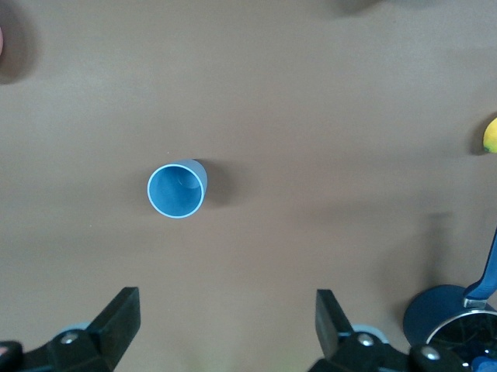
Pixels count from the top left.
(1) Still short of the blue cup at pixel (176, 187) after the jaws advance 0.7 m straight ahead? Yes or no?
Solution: no
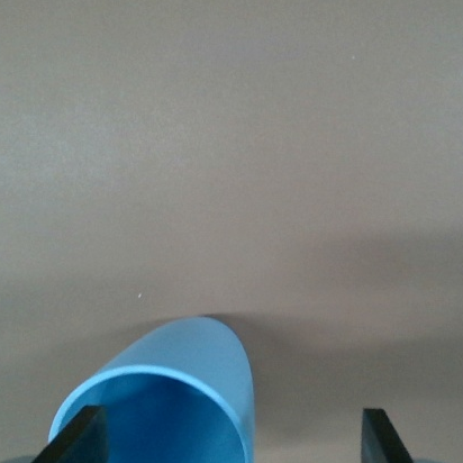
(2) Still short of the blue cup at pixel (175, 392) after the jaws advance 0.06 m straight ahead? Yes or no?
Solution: yes
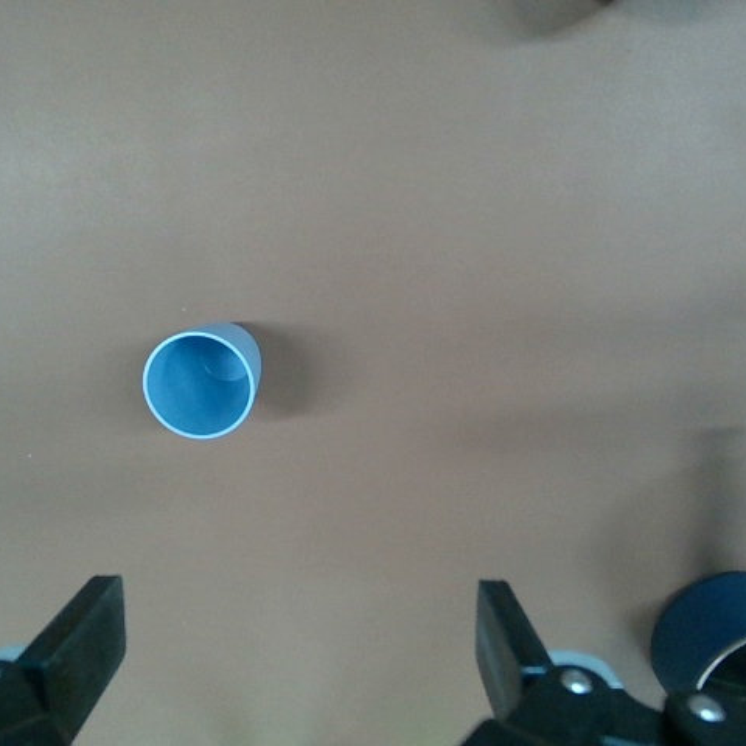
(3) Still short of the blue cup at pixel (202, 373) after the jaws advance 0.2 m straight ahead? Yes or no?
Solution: yes
